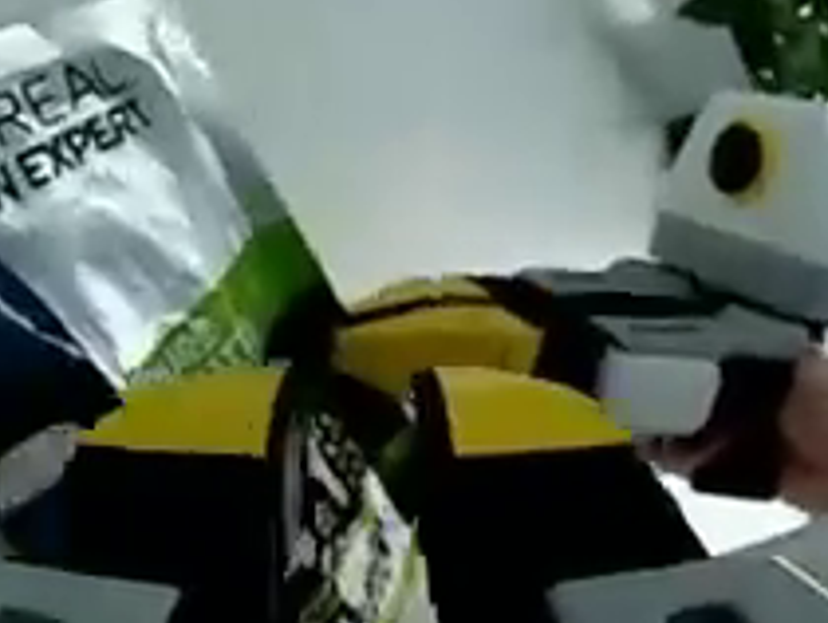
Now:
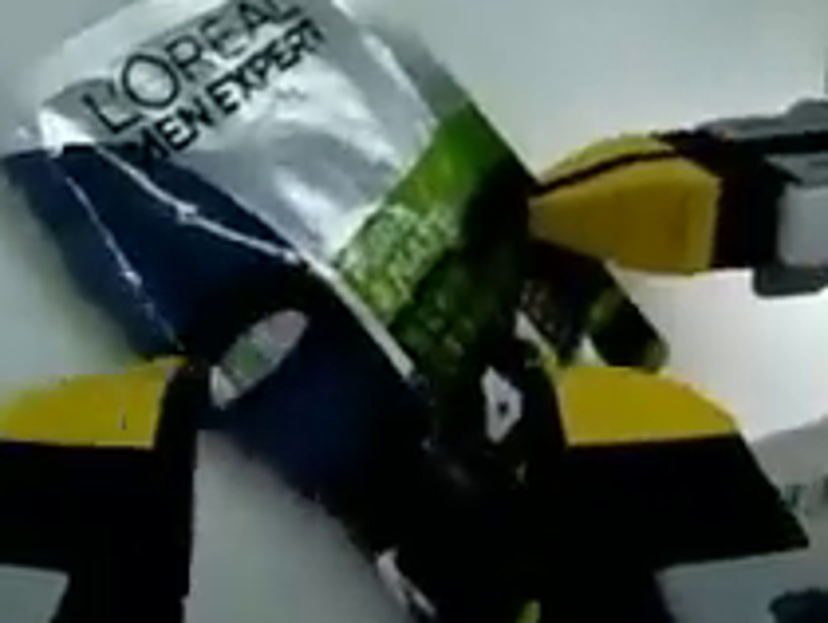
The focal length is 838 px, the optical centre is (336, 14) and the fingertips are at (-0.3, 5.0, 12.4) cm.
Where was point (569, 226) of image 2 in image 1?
[376, 363]
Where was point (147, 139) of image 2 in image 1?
out of view
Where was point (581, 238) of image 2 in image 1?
[386, 377]
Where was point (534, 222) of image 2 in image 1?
[339, 355]
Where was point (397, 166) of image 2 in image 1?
[204, 277]
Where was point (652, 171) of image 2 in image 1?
[468, 316]
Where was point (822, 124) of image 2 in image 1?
[644, 287]
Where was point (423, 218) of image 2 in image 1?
[227, 338]
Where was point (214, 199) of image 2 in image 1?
[9, 283]
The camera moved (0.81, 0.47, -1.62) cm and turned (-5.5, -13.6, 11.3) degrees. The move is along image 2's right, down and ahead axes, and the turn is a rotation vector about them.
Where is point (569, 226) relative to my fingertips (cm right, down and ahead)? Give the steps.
In image 1: (376, 363)
Lens distortion: too large to triangulate
Estimated depth ≈ 19.6 cm
Right of the camera ≈ 5.7 cm
Down from the camera ≈ 5.2 cm
Offset = (right, down, depth) - fingertips = (5.7, 5.2, 19.6) - (-0.3, 5.0, 12.4) = (6.0, 0.2, 7.2) cm
If I closed now, would that point be between the fingertips? no
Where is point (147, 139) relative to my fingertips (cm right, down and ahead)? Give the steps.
In image 1: out of view, so can't triangulate
Estimated depth ≈ 15.2 cm
Right of the camera = (x - centre x) * depth / focal length = (147 - 336) * 15.2 / 838 = -3.4 cm
Down from the camera = (y - centre y) * depth / focal length = (139 - 14) * 15.2 / 838 = 2.3 cm
Offset = (right, down, depth) - fingertips = (-3.4, 2.3, 15.2) - (-0.3, 5.0, 12.4) = (-3.1, -2.7, 2.8) cm
If I closed now, would that point be between the fingertips? no
